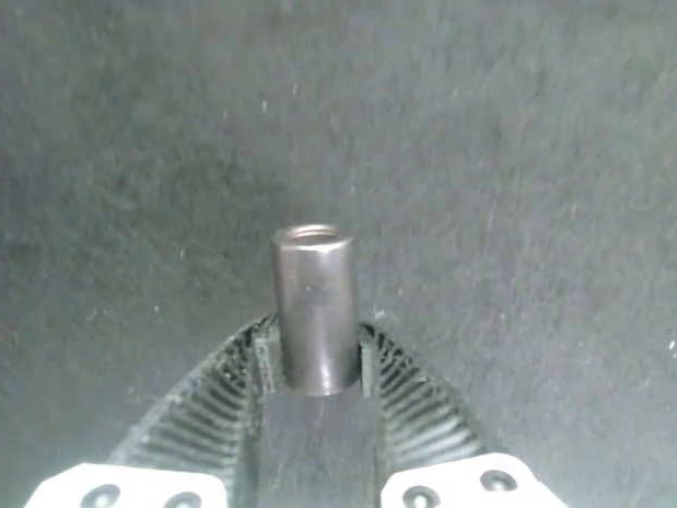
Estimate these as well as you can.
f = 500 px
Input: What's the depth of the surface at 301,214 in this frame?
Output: About 15.5 centimeters.
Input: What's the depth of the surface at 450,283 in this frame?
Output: About 15.8 centimeters.
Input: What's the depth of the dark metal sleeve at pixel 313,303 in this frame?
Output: About 11.1 centimeters.
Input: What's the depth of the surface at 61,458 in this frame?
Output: About 16.0 centimeters.
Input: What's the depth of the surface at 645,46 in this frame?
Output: About 15.2 centimeters.
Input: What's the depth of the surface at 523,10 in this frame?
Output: About 15.0 centimeters.
